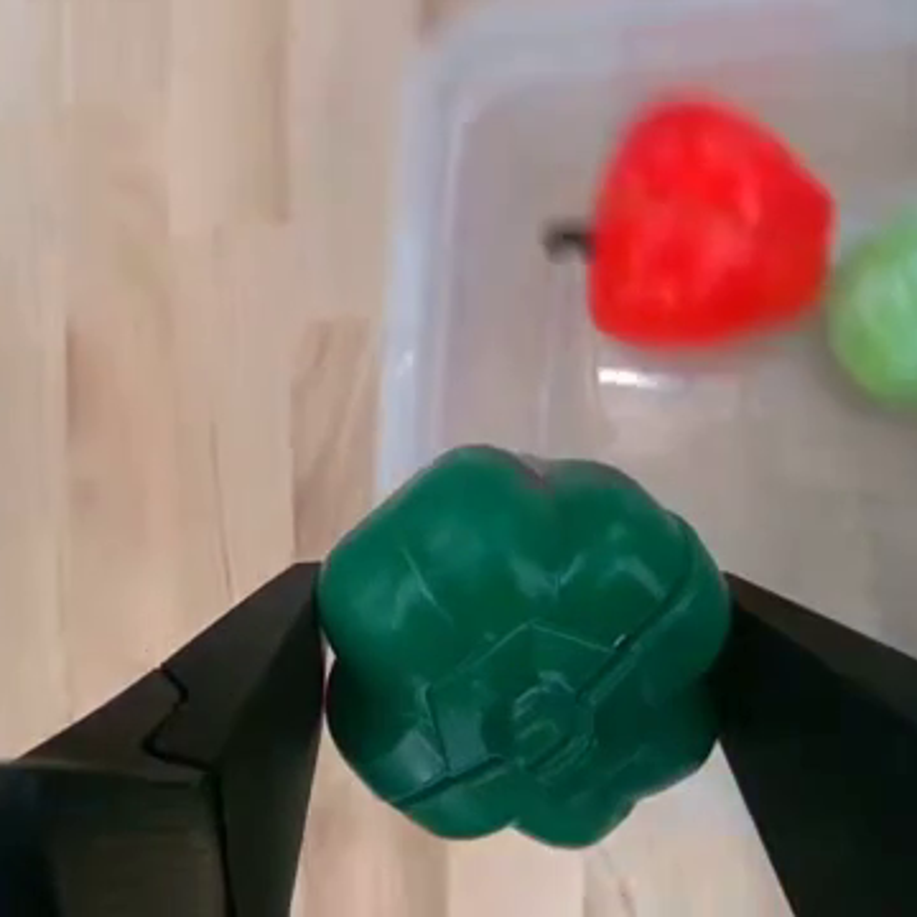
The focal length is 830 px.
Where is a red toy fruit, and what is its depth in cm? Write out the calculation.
Location: (714, 202)
Edge pixels: (699, 343), (725, 105)
Span in pixels = √((725 - 699)² + (343 - 105)²) = 239 px
Physical span ≈ 5.3 cm
Depth = focal length × physical span / span in pixels = 830 × 5.3 / 239 = 18.4 cm
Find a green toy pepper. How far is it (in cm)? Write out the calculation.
Location: (526, 594)
Edge pixels: (324, 626), (707, 669)
Span in pixels = √((707 - 324)² + (669 - 626)²) = 385 px
Physical span ≈ 4.2 cm
Depth = focal length × physical span / span in pixels = 830 × 4.2 / 385 = 9.1 cm
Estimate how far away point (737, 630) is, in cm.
9.6
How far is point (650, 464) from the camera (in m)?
0.23
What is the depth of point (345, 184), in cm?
26.5
